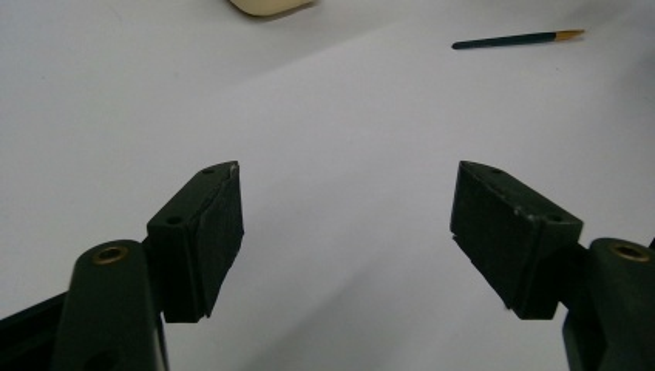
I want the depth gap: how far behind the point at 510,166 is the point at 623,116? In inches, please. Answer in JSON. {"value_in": 1.9}
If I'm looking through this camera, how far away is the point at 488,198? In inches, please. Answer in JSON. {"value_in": 3.4}
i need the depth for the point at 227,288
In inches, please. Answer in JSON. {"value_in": 5.9}
